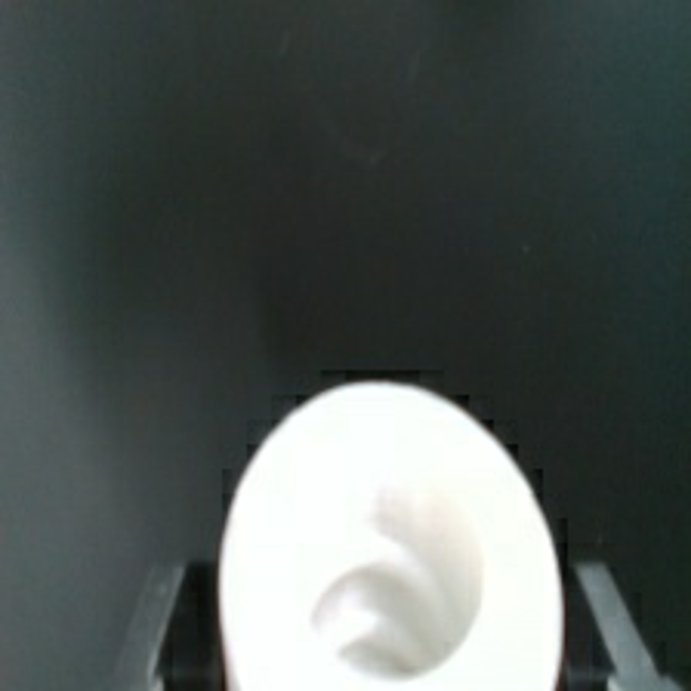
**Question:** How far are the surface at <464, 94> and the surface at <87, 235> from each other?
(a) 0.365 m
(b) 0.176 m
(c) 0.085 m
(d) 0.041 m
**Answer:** (c) 0.085 m

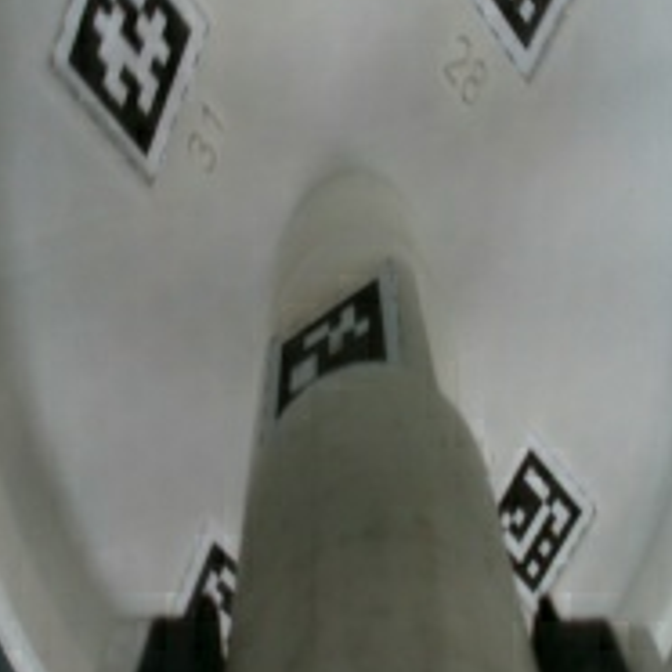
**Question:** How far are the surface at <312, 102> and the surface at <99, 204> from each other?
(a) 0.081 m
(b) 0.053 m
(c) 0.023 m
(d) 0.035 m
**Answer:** (b) 0.053 m

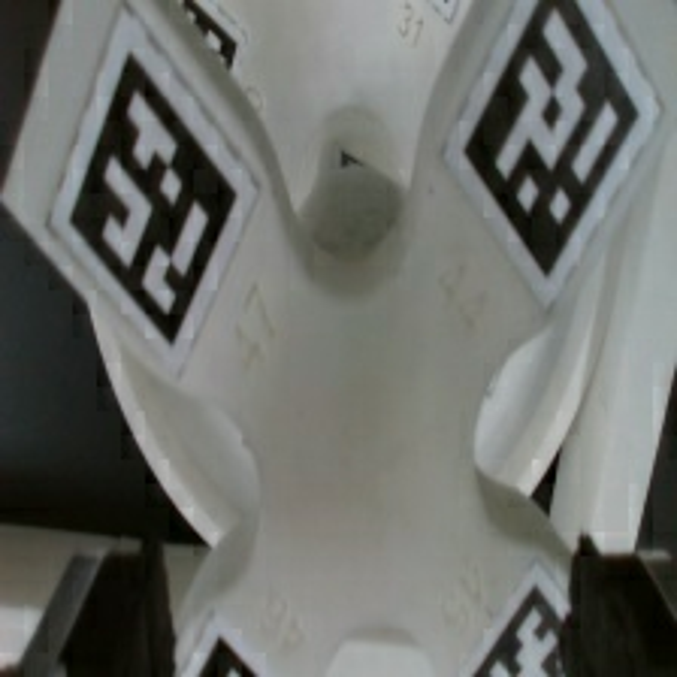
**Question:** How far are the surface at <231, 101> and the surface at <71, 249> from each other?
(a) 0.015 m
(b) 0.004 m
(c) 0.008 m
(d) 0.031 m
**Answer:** (d) 0.031 m

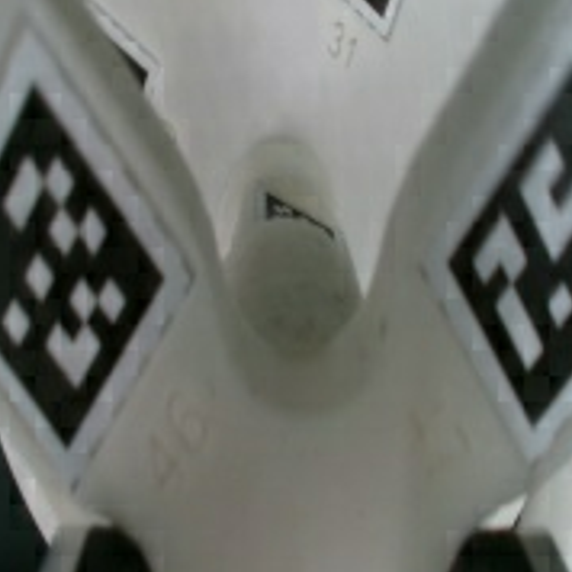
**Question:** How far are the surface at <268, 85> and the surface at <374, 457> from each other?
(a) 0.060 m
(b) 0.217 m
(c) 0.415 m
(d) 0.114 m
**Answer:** (d) 0.114 m

